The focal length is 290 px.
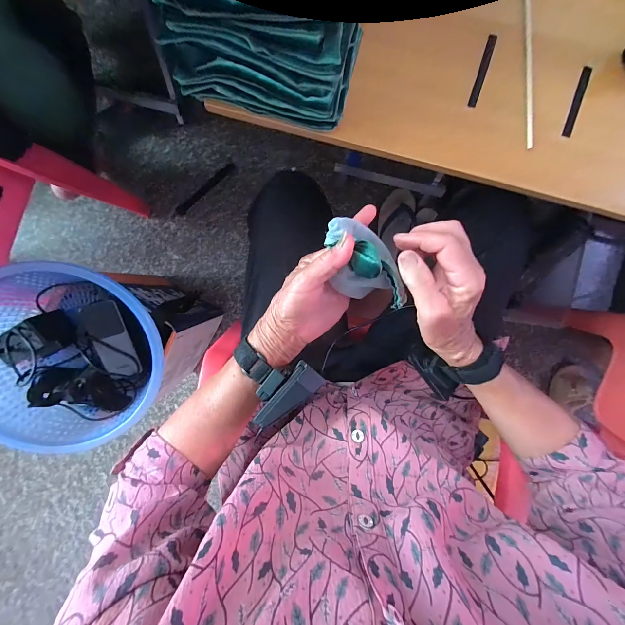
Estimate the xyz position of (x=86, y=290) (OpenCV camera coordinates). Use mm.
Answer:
(-389, -38, 505)

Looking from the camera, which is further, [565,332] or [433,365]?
[565,332]

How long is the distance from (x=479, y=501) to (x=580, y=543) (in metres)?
0.08

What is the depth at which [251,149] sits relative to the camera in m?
0.79

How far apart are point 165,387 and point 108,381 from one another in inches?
4.64

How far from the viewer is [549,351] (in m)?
0.84

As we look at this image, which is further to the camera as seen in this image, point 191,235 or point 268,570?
point 191,235

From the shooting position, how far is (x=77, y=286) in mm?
501

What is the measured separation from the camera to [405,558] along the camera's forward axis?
21.2 centimetres

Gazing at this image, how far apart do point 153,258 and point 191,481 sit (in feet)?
2.29

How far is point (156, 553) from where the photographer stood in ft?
0.69

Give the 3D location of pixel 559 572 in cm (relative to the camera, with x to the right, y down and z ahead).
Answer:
(16.8, 17.6, 19.9)

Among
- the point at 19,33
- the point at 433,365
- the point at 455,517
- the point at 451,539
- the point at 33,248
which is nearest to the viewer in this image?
the point at 451,539

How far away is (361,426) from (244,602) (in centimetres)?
17.9

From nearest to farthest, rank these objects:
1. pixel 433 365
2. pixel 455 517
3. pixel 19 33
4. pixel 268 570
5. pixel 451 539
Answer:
pixel 268 570, pixel 451 539, pixel 455 517, pixel 433 365, pixel 19 33

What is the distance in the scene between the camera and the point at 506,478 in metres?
0.38

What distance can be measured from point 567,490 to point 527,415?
0.07 metres

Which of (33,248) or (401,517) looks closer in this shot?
(401,517)

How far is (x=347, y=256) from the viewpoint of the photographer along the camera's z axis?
268 mm

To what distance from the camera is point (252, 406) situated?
1.011 feet

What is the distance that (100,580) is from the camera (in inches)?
7.56

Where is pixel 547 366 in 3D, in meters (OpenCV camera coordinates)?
(0.686, 0.157, 0.856)

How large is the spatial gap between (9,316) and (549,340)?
3.998 feet
